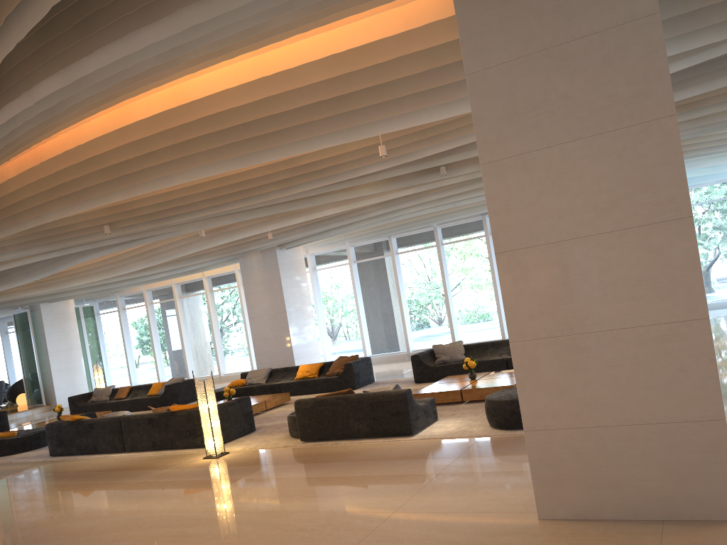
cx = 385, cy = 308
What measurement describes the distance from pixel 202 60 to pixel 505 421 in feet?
15.7

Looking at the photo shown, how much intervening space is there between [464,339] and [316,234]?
4.99 meters

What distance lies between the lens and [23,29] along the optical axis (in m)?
3.59

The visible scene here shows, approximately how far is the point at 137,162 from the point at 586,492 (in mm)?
6035

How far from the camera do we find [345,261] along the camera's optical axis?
1849 centimetres

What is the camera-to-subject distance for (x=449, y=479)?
5.68 metres

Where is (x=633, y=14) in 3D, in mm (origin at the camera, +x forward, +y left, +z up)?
(3865, -1524, 1807)

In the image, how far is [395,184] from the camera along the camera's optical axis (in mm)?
10222

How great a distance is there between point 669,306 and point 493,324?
12.8 meters

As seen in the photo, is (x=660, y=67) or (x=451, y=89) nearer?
(x=660, y=67)

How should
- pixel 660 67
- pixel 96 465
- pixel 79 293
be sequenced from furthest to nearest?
pixel 79 293 → pixel 96 465 → pixel 660 67

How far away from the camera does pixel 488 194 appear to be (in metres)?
4.35

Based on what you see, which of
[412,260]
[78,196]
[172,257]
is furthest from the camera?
[412,260]

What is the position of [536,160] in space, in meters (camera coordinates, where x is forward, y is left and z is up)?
(4.19, -1.01, 0.99)

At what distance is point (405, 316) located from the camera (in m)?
17.6

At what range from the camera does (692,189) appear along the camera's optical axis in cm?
1780

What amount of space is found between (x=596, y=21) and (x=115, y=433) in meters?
9.00

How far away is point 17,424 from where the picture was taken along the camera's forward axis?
17909mm

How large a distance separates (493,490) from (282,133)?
436 cm

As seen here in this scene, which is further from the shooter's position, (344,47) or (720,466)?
(344,47)

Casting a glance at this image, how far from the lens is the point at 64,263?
1338cm

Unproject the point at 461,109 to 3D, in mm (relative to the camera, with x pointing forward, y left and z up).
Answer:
(6641, -800, 2102)

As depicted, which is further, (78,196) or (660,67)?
(78,196)
